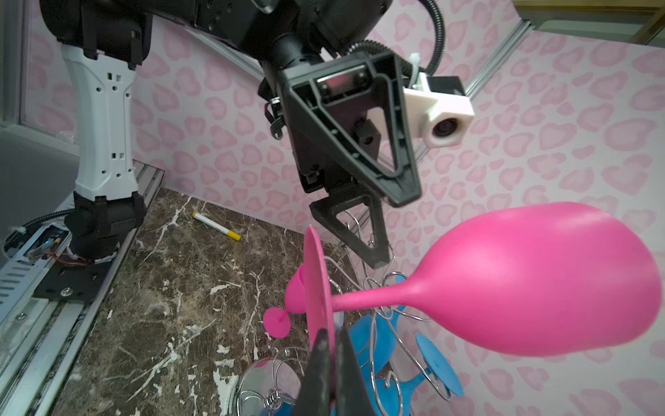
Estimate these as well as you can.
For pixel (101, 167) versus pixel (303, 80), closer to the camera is pixel (303, 80).
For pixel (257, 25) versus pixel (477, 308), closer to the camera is pixel (477, 308).
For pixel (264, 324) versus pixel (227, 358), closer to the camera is pixel (227, 358).
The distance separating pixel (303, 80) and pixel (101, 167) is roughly 15 in.
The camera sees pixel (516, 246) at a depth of 4 in.
